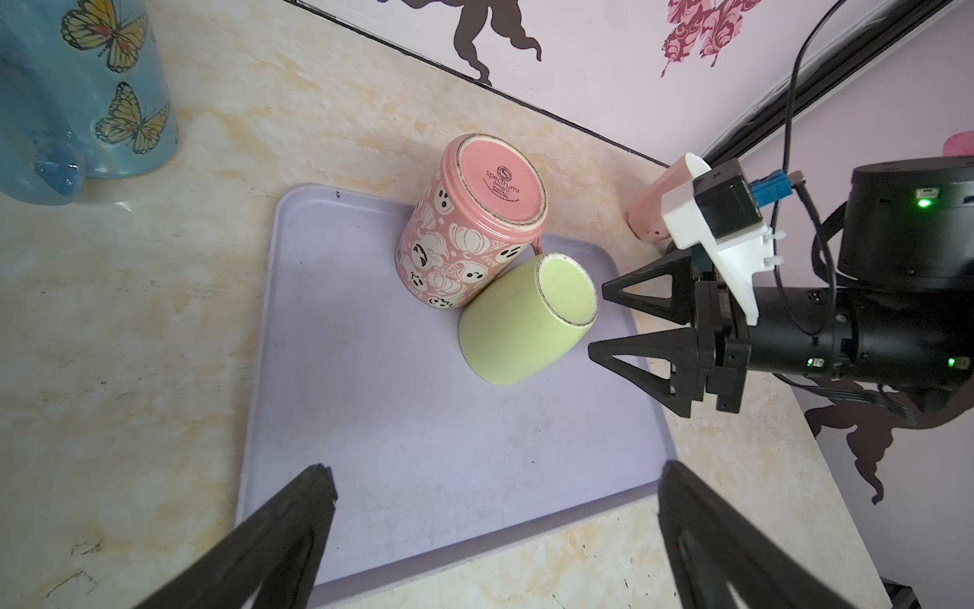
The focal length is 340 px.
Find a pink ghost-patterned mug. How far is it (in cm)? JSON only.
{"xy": [470, 226], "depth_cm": 21.4}
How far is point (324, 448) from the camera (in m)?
0.22
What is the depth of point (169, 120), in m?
0.23
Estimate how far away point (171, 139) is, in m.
0.23
